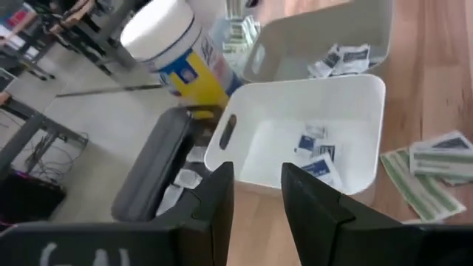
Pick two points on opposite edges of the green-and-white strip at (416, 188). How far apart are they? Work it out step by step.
Real size ~ 3.3 cm
Opposite edges: (405, 200), (428, 177)
Size in pixels = sqrt((428 - 405)**2 + (200 - 177)**2) = 33 px
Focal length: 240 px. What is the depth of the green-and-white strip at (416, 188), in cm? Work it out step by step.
Distance from the camera = focal length * real size / size in pixels = 240 * 3.3 / 33 = 24.0 cm
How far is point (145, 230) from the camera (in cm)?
3.4
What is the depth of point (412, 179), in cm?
24.9
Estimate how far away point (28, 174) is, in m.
2.312
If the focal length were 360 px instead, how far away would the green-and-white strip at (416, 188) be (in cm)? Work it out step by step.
Distance from the camera = focal length * real size / size in pixels = 360 * 3.3 / 33 = 36.0 cm
